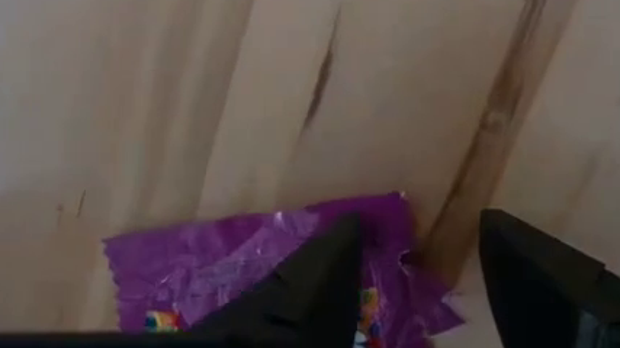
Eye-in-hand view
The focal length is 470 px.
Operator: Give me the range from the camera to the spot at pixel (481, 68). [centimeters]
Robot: around 9.8 centimeters
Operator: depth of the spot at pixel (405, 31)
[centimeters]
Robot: around 10.2 centimeters
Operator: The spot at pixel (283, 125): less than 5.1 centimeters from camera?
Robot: no
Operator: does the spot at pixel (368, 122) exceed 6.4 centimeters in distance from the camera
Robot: yes
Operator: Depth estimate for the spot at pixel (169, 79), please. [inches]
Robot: around 4.8 inches
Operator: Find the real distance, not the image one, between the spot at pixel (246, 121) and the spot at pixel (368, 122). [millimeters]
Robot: around 31 millimeters
